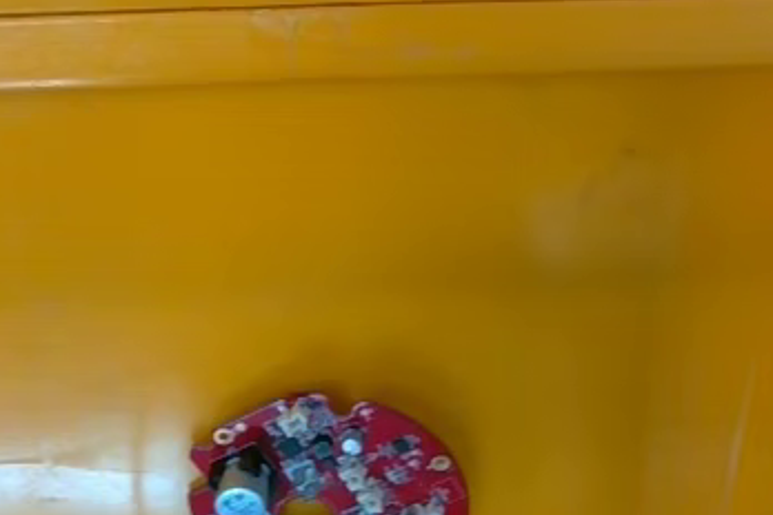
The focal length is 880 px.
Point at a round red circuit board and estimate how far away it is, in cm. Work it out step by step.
Pixel: (380, 482)
Opposite edges: (189, 502), (467, 502)
Size in pixels = 467 − 189 = 278 px
Actual size ≈ 9.1 cm
Distance = focal length × actual size ÷ size in pixels = 880 × 9.1 ÷ 278 = 28.8 cm
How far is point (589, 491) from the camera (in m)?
0.305
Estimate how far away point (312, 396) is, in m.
0.271
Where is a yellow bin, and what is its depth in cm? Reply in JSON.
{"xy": [138, 69], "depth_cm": 17.9}
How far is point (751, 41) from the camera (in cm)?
18.4
